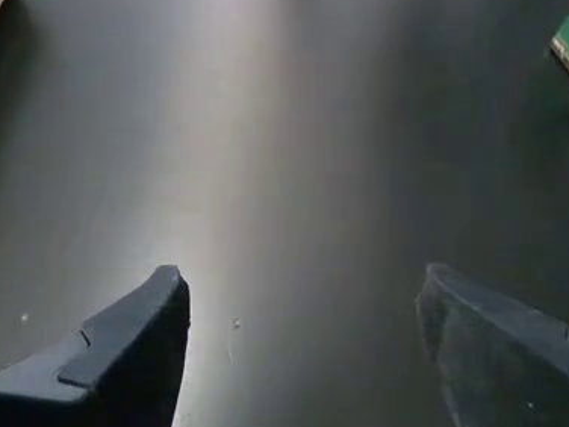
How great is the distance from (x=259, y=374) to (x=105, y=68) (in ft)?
0.70

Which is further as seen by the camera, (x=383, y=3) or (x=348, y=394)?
(x=383, y=3)

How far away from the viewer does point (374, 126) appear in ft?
0.97

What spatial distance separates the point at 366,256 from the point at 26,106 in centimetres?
22.8

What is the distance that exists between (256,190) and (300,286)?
2.39 inches

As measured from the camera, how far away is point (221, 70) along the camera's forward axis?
310 millimetres

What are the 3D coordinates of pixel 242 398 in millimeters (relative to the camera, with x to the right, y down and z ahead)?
(-20, 89, 235)

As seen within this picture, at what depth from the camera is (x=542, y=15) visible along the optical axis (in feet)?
1.09

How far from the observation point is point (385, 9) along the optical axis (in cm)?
33.2

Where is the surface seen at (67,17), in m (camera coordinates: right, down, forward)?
(-0.150, -0.135, 0.327)

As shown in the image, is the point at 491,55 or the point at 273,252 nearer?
the point at 273,252

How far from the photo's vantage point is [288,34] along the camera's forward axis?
32.3 cm

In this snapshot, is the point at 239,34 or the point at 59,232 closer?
the point at 59,232

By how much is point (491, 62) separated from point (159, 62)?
0.21 m

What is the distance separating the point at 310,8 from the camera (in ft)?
1.09

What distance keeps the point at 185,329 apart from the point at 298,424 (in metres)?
0.15

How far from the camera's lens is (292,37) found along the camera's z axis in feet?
1.05

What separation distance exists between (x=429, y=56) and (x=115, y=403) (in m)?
0.30

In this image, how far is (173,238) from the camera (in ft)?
0.87

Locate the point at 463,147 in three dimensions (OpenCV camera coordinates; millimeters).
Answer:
(104, -39, 291)

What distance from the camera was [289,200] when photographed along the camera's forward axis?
0.28 m
